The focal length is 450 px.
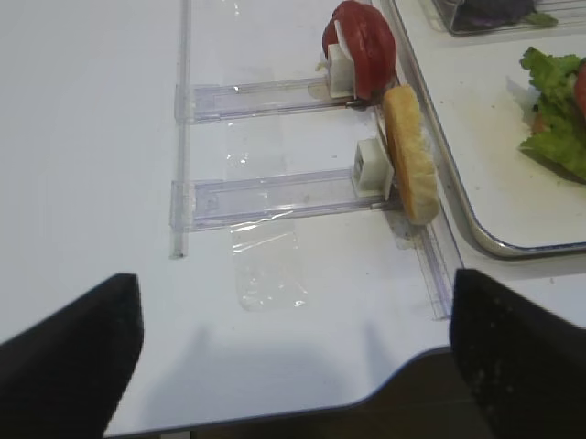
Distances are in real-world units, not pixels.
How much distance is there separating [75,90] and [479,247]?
0.35 m

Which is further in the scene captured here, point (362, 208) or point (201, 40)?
point (201, 40)

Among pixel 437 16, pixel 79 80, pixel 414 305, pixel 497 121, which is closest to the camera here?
pixel 414 305

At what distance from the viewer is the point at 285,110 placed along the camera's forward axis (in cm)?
37.6

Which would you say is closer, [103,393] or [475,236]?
[103,393]

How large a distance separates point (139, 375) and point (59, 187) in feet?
0.52

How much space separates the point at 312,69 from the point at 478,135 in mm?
153

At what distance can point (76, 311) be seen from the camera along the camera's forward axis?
9.4cm

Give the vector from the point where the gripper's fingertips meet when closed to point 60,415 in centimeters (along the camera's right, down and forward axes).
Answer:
(-4.4, 1.2, -3.8)

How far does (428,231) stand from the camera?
310mm

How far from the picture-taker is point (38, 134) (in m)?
0.37

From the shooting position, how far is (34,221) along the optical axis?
32.2 cm

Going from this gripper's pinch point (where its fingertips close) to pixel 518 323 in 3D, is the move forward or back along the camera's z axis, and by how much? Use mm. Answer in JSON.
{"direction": "back", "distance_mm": 32}

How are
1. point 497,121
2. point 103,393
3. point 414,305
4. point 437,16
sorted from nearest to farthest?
point 103,393 < point 414,305 < point 497,121 < point 437,16

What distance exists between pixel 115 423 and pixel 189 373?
0.05 m

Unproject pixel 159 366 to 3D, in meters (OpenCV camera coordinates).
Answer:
(-0.079, 0.099, 0.266)

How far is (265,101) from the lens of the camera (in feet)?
1.26

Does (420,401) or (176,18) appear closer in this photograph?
(420,401)

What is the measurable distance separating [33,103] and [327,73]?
0.835 feet

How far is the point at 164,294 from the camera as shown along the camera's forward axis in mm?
290

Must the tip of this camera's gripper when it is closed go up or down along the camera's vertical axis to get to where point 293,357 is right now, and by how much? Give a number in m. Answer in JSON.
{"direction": "down", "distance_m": 0.066}

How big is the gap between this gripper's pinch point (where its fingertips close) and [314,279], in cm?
17.4

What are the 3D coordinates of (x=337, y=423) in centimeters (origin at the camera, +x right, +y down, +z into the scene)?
(2.6, 13.4, 26.7)

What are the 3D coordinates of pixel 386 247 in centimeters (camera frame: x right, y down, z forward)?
(6.3, 3.3, 30.4)

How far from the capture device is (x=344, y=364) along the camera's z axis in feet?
0.87

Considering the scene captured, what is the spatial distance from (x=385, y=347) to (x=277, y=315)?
2.67 inches

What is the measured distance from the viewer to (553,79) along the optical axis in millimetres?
329
